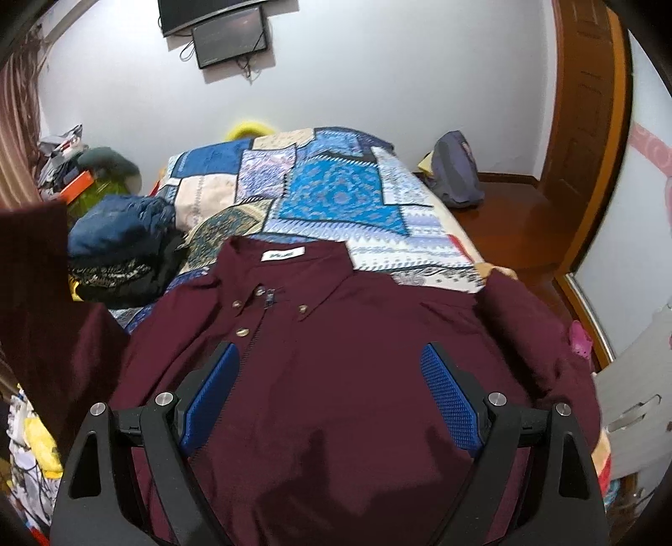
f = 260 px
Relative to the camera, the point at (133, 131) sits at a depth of 102.8 centimetres.
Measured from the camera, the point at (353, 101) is 115.1 centimetres away.
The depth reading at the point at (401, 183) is 59.1 centimetres.
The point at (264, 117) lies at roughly 117.4 centimetres from the camera.
